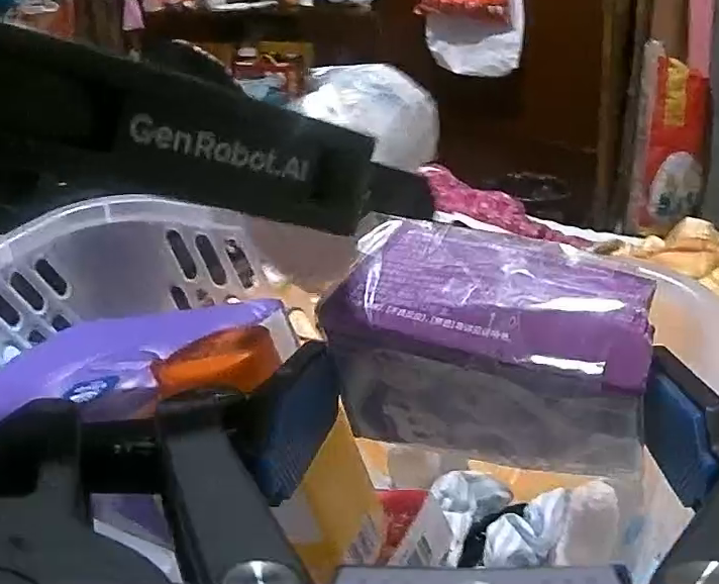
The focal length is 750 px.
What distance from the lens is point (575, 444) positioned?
12.7cm

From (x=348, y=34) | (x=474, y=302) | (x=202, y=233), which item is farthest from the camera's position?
(x=348, y=34)

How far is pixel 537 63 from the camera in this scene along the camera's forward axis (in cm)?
223.7

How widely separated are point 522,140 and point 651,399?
235.4 cm

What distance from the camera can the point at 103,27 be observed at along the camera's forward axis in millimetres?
2865

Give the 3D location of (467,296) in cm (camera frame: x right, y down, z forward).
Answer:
(1.9, 0.1, 13.1)

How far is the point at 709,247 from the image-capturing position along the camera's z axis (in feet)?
3.420

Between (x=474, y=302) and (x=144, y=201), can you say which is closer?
(x=474, y=302)

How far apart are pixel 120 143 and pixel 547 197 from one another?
238.1 cm

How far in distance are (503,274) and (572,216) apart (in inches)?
92.36

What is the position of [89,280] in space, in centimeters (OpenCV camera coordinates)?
(-12.2, -0.2, 32.7)

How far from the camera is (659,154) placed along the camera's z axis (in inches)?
90.36

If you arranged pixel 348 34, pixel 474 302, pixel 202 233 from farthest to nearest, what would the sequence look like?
pixel 348 34
pixel 202 233
pixel 474 302

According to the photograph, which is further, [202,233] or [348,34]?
[348,34]

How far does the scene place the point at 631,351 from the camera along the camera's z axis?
0.117 meters

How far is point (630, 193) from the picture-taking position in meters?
2.384

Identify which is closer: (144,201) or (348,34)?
(144,201)

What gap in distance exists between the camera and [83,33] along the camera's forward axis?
9.181 feet

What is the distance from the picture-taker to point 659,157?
90.47 inches

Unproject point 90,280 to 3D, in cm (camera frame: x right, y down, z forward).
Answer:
(-12.2, -0.2, 32.7)

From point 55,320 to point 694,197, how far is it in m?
2.409

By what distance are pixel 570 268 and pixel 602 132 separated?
228.2 cm

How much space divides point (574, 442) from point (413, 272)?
4.3 centimetres
